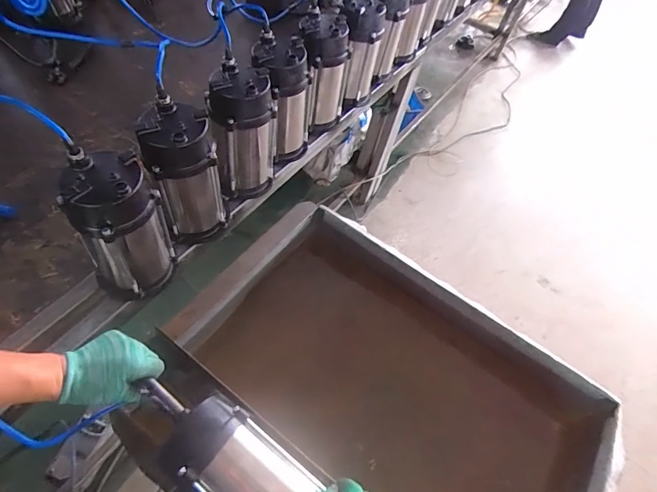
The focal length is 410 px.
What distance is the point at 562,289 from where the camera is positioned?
5.914ft

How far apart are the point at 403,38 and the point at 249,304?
86.8cm

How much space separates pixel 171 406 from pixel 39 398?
0.508 feet

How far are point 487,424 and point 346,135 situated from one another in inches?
48.45

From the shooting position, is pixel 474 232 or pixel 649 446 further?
pixel 474 232

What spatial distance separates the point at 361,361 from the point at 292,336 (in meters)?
0.165

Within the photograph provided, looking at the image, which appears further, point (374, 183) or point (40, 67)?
point (374, 183)

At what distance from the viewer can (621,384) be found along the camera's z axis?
5.071 feet

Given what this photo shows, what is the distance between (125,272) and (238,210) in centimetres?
28.7

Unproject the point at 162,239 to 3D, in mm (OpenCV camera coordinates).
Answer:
(-293, -12, 711)

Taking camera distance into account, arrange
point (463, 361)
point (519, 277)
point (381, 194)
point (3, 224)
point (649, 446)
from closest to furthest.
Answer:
1. point (3, 224)
2. point (463, 361)
3. point (649, 446)
4. point (519, 277)
5. point (381, 194)

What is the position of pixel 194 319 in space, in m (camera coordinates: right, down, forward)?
(-0.237, 0.130, 0.718)

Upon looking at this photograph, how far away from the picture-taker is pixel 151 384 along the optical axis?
555 mm

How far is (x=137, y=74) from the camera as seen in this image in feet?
3.609

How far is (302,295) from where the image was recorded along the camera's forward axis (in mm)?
938

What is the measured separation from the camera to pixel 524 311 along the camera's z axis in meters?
1.704

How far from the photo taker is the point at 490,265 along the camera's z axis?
183.2 cm

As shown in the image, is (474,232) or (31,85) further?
(474,232)

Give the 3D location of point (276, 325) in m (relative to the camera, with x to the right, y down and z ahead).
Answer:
(-0.114, 0.172, 0.890)

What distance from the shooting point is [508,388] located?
912 mm

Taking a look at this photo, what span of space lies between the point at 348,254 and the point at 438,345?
11.63 inches

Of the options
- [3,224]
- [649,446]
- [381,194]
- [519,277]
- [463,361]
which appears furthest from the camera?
[381,194]

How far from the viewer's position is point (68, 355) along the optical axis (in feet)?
1.773
